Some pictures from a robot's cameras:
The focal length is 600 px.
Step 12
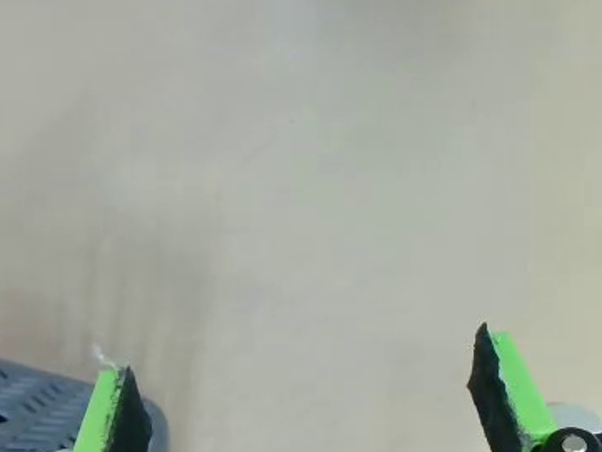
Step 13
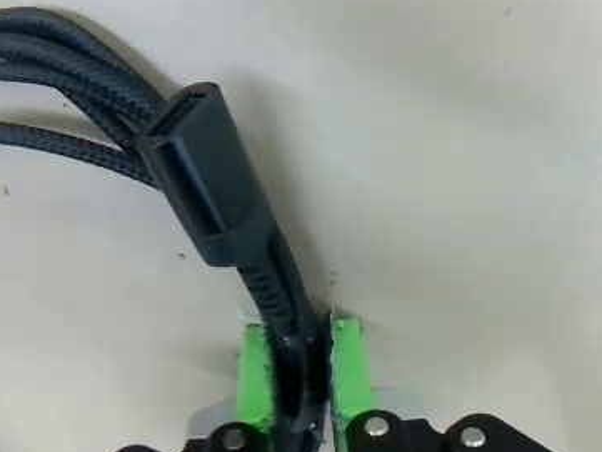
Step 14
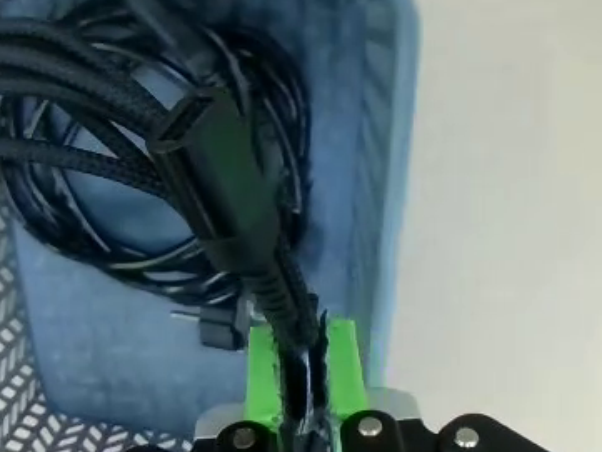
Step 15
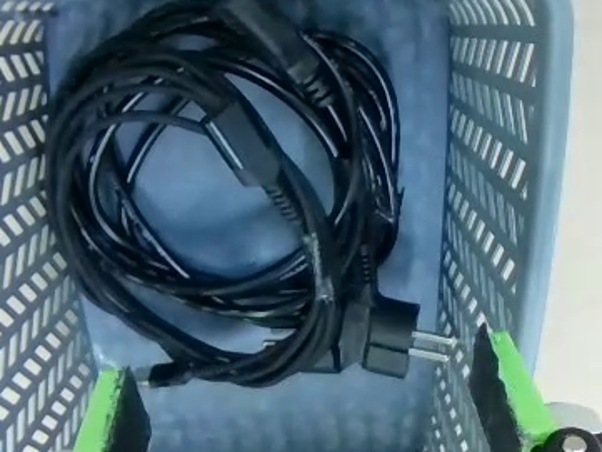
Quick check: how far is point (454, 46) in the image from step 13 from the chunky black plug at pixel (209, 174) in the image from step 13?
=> 61 mm.
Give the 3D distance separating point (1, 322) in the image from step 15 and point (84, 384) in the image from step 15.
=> 98 mm.
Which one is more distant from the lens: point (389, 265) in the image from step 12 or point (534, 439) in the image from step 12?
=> Point (389, 265) in the image from step 12.
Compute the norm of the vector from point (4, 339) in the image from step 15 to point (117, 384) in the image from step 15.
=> 148 mm.
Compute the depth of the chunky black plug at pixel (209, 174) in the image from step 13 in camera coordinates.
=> 107 mm.
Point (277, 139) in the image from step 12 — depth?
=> 312 mm.
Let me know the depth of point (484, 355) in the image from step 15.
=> 138 mm.
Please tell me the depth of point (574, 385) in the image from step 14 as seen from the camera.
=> 355 mm.
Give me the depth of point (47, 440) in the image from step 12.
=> 225 mm.
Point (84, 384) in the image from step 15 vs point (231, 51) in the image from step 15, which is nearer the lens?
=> Point (231, 51) in the image from step 15.
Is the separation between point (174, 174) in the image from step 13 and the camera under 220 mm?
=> Yes.
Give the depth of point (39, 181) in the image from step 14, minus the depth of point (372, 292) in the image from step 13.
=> 163 mm.
